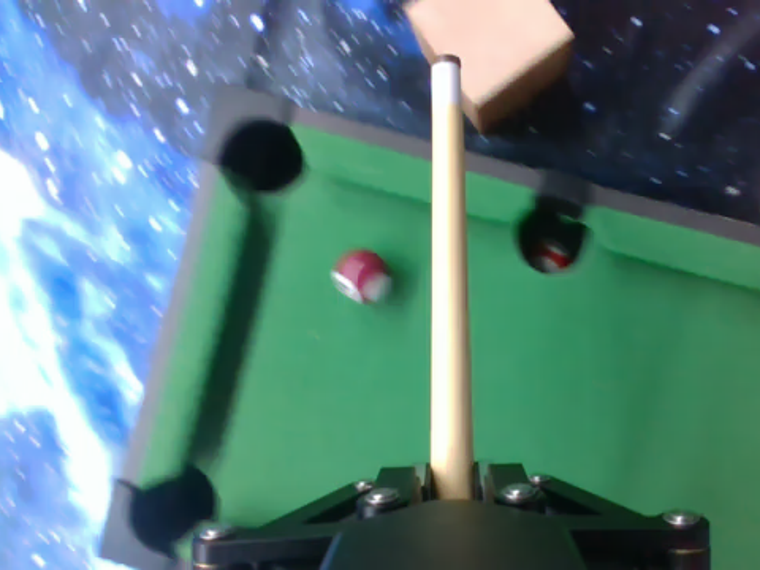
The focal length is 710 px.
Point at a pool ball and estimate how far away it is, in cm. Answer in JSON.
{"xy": [361, 282], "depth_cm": 32.5}
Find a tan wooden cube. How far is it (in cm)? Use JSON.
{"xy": [510, 37], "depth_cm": 34.1}
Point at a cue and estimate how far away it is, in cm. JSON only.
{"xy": [450, 301], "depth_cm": 18.3}
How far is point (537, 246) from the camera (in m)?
0.362
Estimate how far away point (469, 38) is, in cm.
34.2
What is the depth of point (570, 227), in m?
0.357
